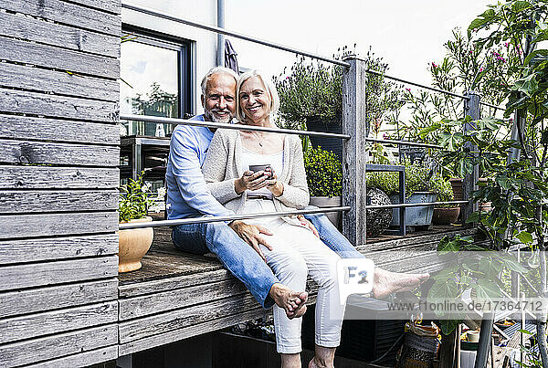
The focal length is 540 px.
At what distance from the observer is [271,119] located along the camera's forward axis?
246cm

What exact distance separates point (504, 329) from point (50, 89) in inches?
131

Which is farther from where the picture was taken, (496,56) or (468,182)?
(496,56)

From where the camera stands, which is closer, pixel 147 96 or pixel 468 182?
pixel 468 182

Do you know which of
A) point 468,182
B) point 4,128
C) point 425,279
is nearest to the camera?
point 4,128

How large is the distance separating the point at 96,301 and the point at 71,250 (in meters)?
0.16

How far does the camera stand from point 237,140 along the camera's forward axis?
7.05 feet

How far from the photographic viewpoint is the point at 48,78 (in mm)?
1330

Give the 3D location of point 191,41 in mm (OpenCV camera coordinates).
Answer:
(-759, -1309, 4965)

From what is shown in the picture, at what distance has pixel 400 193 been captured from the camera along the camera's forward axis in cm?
271

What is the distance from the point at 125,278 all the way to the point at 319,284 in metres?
0.77

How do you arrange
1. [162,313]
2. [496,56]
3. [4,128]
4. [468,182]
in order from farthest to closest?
1. [496,56]
2. [468,182]
3. [162,313]
4. [4,128]

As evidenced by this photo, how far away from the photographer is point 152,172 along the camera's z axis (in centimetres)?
385

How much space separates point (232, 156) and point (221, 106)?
0.83 feet

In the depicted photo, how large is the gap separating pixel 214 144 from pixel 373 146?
134 cm

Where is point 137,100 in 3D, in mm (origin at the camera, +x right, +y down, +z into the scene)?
(-1207, -734, 4777)

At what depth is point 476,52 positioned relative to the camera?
12.5ft

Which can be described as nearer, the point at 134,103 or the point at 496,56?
the point at 496,56

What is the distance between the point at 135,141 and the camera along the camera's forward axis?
3.59m

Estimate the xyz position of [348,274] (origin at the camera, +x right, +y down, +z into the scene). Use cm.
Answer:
(28, 34, 206)

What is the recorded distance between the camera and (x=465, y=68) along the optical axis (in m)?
3.93

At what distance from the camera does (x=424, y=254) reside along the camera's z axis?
281 centimetres

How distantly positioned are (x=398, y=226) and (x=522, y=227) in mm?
590
